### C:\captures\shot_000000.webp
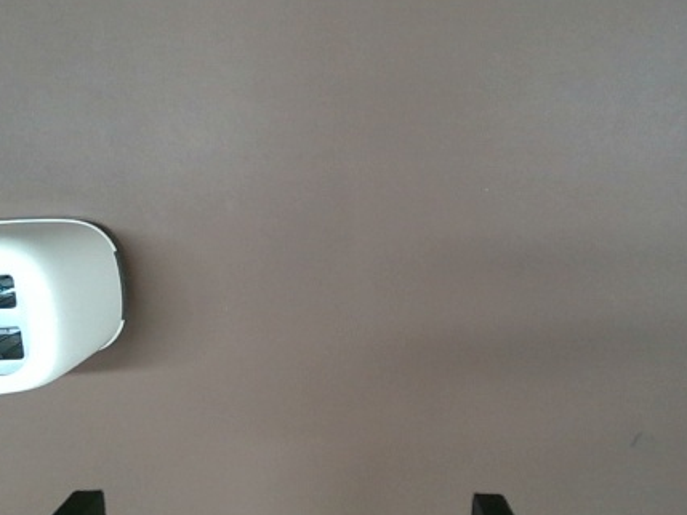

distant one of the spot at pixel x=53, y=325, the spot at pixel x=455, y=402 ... The spot at pixel x=455, y=402
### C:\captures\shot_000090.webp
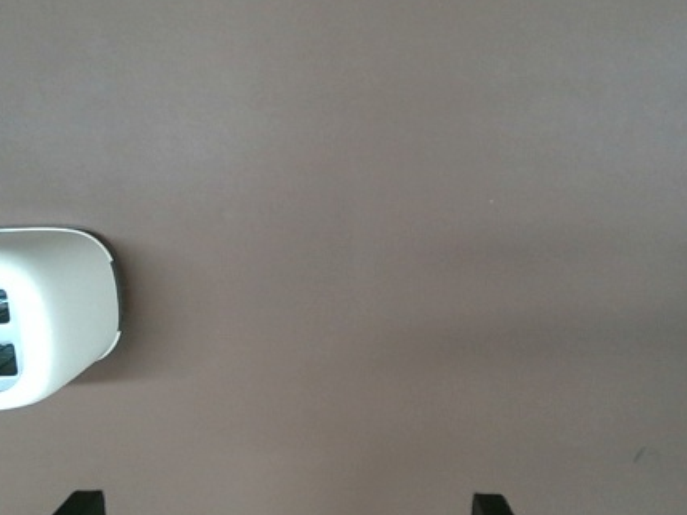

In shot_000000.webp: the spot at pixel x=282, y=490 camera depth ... 66.1 centimetres
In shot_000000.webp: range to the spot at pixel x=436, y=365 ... 64.6 centimetres
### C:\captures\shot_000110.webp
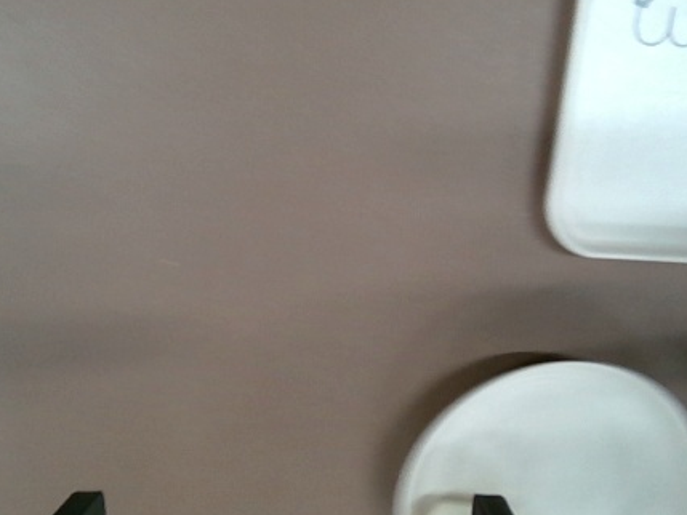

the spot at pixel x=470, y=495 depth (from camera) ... 41.6 centimetres
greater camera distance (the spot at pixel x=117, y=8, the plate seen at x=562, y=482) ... The plate seen at x=562, y=482
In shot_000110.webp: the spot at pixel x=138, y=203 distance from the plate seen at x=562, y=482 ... 33.3 centimetres
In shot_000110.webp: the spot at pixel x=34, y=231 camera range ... 35.8 centimetres
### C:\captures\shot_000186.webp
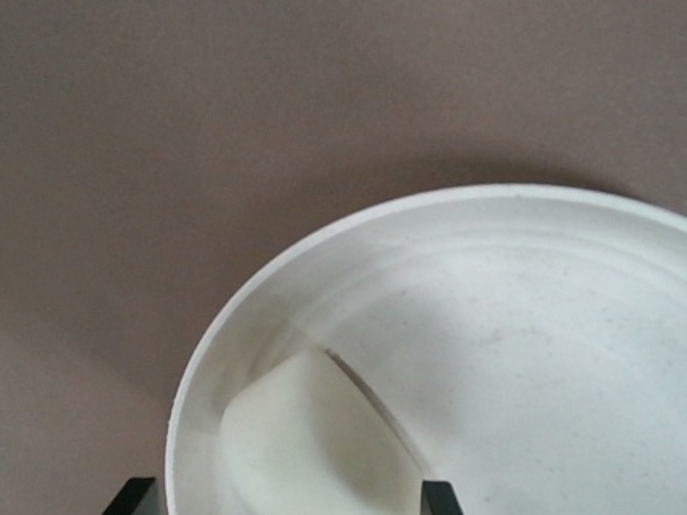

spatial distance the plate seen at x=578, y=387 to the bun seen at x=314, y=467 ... 7.9 centimetres
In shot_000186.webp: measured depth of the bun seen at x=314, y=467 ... 17.9 centimetres
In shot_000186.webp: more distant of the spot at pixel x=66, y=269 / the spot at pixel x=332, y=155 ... The spot at pixel x=66, y=269
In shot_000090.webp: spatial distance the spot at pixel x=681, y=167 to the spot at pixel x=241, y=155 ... 42.6 centimetres
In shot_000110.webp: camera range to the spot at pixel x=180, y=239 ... 36.6 centimetres
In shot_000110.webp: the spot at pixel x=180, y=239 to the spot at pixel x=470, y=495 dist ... 25.7 centimetres
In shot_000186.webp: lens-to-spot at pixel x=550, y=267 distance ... 16.4 centimetres
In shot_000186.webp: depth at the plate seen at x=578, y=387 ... 17.2 centimetres
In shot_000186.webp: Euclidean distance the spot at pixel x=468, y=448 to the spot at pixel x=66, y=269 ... 14.2 centimetres
